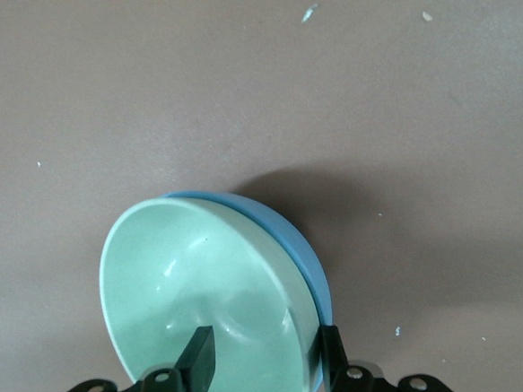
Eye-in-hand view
1. How far forward must the end effector still travel before its fingertips draw level with the green bowl at (x=188, y=296)?
5.3 cm.
2. Where does the green bowl at (x=188, y=296) sit laterally compared with the fingertips?
It comes to 5.1 cm left.
3. Tell me how to nudge the arm so it's aiming right at the blue bowl at (x=301, y=247).
Go 1.7 cm right and 4.5 cm up.
4. Camera distance of the blue bowl at (x=301, y=247)?
I'd say 16.3 cm.
